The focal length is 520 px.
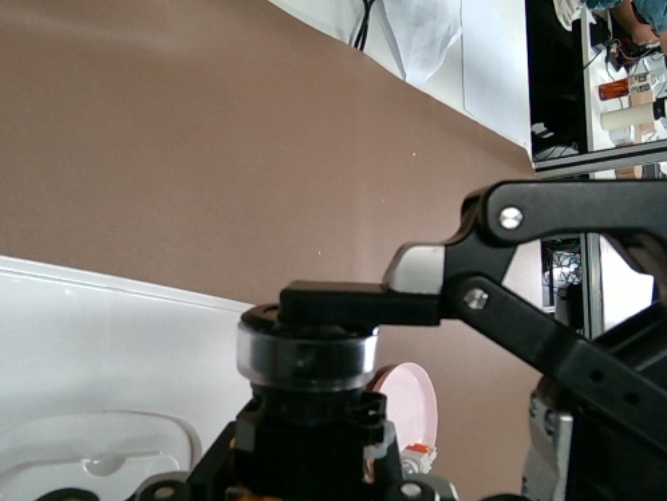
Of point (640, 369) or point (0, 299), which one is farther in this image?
point (0, 299)

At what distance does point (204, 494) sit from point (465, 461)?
2.943ft

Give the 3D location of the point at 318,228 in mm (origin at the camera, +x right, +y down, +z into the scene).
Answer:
(-19, -27, 648)

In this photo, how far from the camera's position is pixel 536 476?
0.449ft

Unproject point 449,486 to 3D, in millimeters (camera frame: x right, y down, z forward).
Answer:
(29, 59, 126)

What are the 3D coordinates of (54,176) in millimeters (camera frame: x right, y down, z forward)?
(-218, -58, 408)

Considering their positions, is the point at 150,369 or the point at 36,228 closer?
the point at 150,369

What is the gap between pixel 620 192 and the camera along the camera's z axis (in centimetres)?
13.0

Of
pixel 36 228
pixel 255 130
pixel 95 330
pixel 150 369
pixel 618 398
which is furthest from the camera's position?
pixel 255 130

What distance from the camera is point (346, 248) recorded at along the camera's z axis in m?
0.688

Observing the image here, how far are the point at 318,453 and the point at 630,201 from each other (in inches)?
3.90

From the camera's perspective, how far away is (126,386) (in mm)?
281

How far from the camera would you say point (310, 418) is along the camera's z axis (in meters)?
0.120

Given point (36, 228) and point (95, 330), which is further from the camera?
point (36, 228)

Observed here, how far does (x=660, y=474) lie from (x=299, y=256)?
1.690 feet

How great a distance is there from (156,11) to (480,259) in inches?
18.45

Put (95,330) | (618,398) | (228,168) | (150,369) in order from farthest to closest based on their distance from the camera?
(228,168)
(150,369)
(95,330)
(618,398)

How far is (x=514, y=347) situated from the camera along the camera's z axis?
0.424 ft

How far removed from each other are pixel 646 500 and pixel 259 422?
0.092 m

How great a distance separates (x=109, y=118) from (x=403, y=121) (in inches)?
19.39

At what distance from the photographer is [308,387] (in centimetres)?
11.8

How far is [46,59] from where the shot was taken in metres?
0.412

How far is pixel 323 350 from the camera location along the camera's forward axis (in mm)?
118
